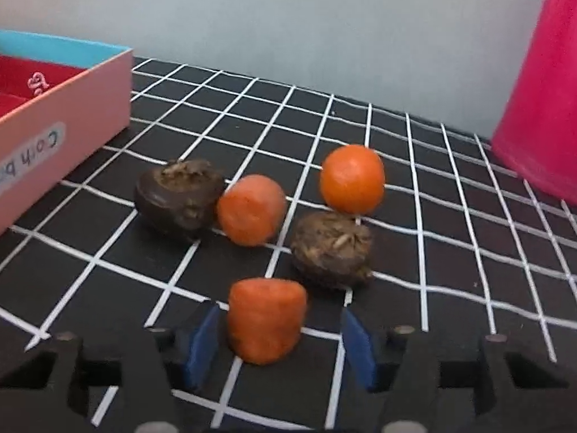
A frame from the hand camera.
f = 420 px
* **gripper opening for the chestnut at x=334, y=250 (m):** 0.037
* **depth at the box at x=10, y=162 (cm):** 17.3
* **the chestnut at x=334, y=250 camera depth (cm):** 18.8
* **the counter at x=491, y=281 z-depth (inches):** 8.9
